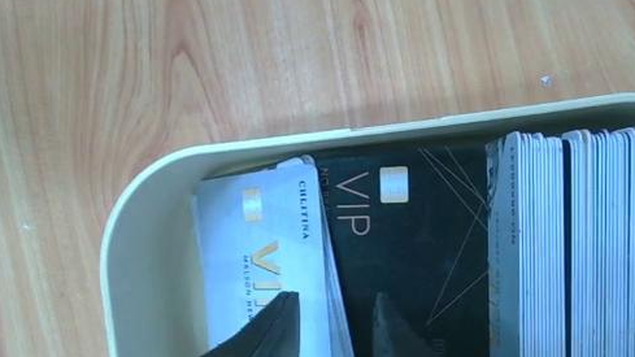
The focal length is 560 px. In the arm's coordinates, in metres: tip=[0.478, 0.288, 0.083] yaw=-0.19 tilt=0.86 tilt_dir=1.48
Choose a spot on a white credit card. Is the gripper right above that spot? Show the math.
White credit card: pixel (257, 209)
Going straight down, the gripper lands at: (342, 297)
Offset right in the image ≈ -0.029 m
Offset up in the image ≈ 0.027 m
Image right, in the arm's axes = (cos(yaw), sin(yaw)) = (cos(-0.19), sin(-0.19)) = (0.982, -0.189)
Image up, in the arm's axes = (-sin(yaw), cos(yaw)) = (0.189, 0.982)
Move = offset right × image right + offset up × image up = -0.029 × (0.982, -0.189) + 0.027 × (0.189, 0.982) = (-0.023, 0.032) m
New position = tip + move = (0.478, 0.288) + (-0.023, 0.032) = (0.455, 0.320) m
Distance to move = √((-0.023)² + 0.032²) = 0.039 m
Lined up (within 0.02 m)? 0.039 ≥ 0.02, so no
